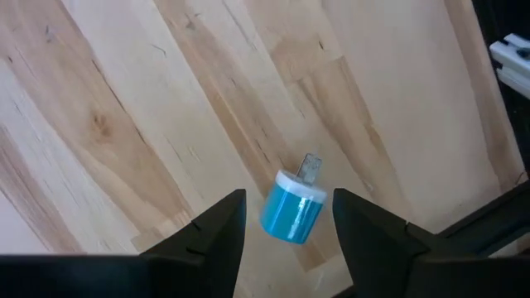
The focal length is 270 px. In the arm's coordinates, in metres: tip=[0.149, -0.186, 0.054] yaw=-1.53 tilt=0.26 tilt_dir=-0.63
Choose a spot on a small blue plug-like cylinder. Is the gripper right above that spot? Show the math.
Small blue plug-like cylinder: at (293, 213)
Spot straight below the gripper: (266, 166)
Error right in the image ≈ 0.010 m
Error up in the image ≈ -0.020 m
Image right, in the arm's axes = (cos(yaw), sin(yaw)) = (cos(-1.53), sin(-1.53)) = (0.041, -0.999)
Image up, in the arm's axes = (-sin(yaw), cos(yaw)) = (0.999, 0.041)
Move = error right * image right + error up * image up = 0.010 * (0.041, -0.999) + (-0.020) * (0.999, 0.041) = (-0.020, -0.011) m
New position = tip + move = (0.149, -0.186) + (-0.020, -0.011) = (0.129, -0.197) m
Length of the move = sqrt((-0.020)^2 + (-0.011)^2) = 0.023 m
Lined up (within 0.02 m)? 0.023 >= 0.02, so no
